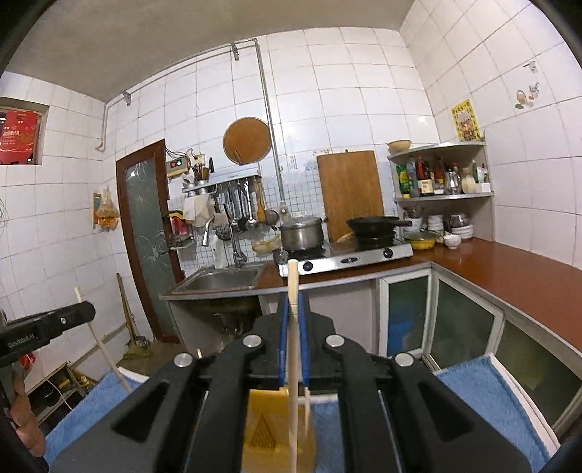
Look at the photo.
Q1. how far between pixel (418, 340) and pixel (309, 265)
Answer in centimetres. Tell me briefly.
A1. From pixel (418, 340) to pixel (309, 265) it is 83 cm.

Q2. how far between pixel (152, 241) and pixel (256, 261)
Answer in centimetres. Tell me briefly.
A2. From pixel (152, 241) to pixel (256, 261) it is 100 cm.

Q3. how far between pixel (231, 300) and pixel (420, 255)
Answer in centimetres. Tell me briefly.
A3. From pixel (231, 300) to pixel (420, 255) it is 109 cm.

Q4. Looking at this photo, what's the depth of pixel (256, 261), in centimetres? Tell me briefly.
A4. Looking through the camera, pixel (256, 261) is about 162 cm away.

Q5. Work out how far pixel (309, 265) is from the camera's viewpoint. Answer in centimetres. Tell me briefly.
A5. Pixel (309, 265) appears at a camera distance of 111 cm.

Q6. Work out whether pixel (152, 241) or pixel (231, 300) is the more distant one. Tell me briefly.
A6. In this photo, of pixel (152, 241) and pixel (231, 300), the more distant one is pixel (152, 241).

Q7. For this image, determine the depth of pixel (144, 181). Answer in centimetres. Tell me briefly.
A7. The range from the camera to pixel (144, 181) is 164 cm.

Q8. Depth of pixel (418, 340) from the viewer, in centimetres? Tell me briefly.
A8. The estimated depth of pixel (418, 340) from the camera is 109 cm.

